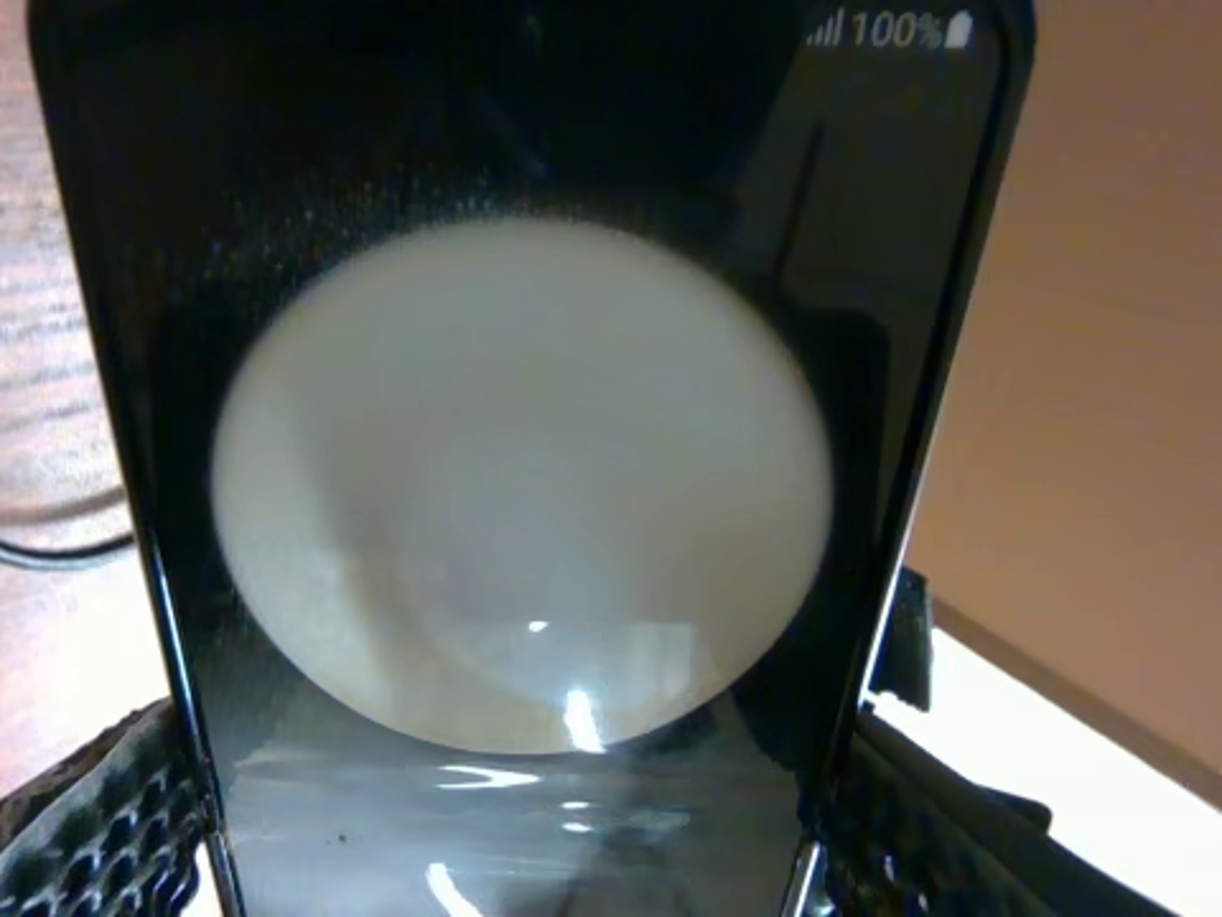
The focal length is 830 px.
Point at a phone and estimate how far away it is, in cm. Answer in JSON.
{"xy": [528, 508], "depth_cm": 7.3}
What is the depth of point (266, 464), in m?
0.073
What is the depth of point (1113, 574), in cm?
75.8
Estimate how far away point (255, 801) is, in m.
0.093
